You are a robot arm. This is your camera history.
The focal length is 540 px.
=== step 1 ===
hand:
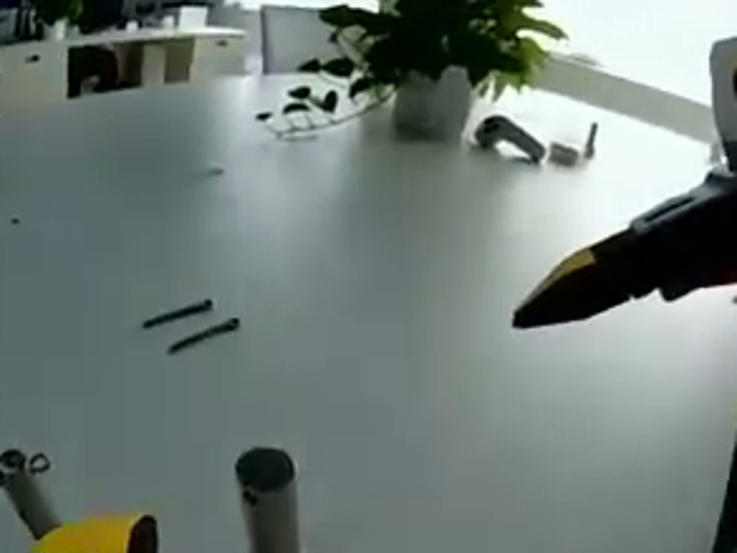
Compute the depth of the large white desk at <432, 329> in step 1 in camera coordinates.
About 36.3 centimetres
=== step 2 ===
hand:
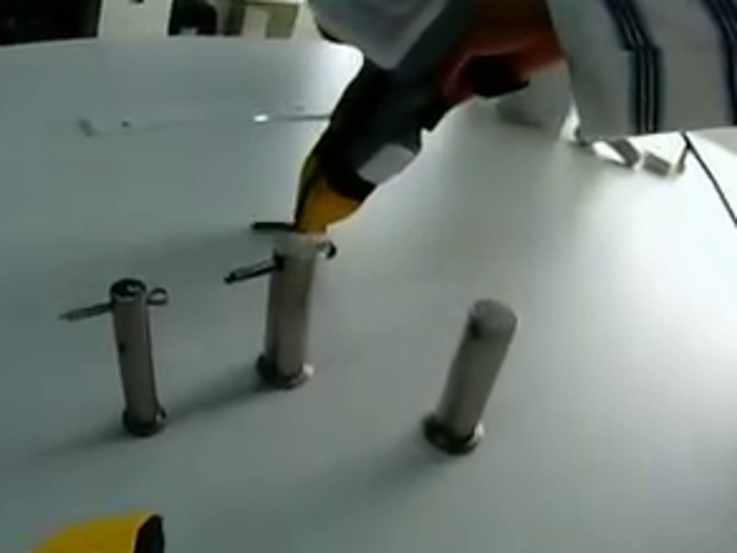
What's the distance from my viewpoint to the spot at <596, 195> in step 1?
About 72.1 centimetres
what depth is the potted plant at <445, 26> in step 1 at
About 77.6 centimetres
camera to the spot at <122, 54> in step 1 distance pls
About 356.1 centimetres
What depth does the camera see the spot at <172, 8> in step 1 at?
About 335.3 centimetres
